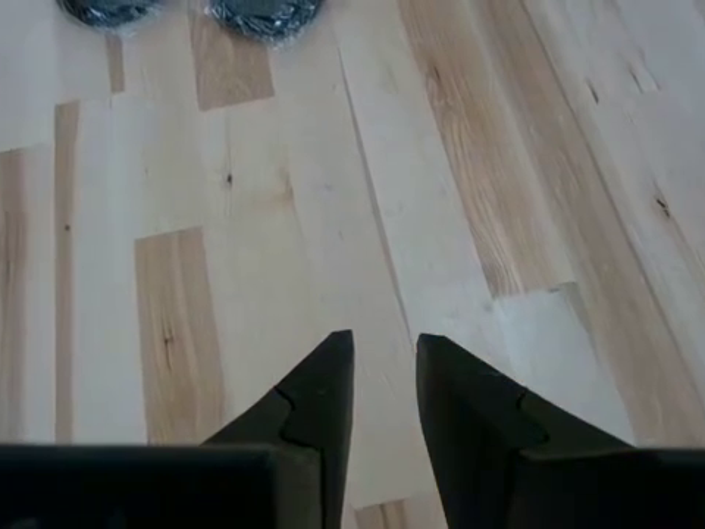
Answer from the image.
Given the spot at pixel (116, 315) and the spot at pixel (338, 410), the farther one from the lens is the spot at pixel (116, 315).
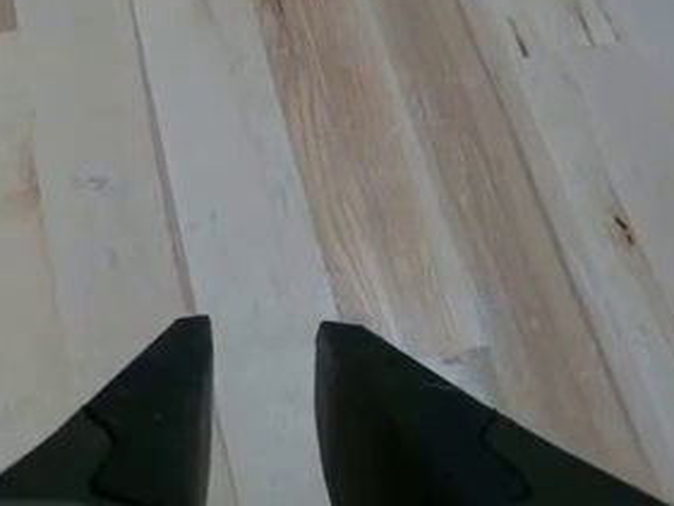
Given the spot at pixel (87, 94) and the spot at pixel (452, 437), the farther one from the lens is the spot at pixel (87, 94).
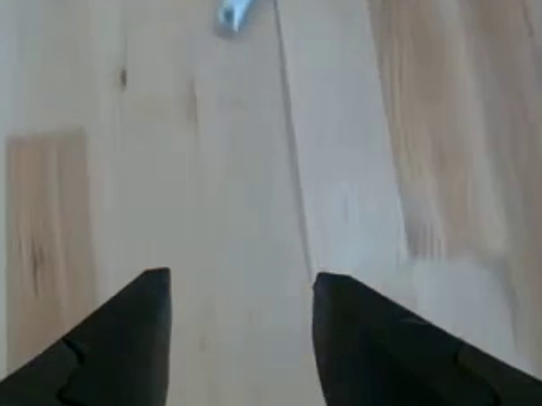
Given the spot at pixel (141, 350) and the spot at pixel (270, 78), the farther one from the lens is the spot at pixel (270, 78).
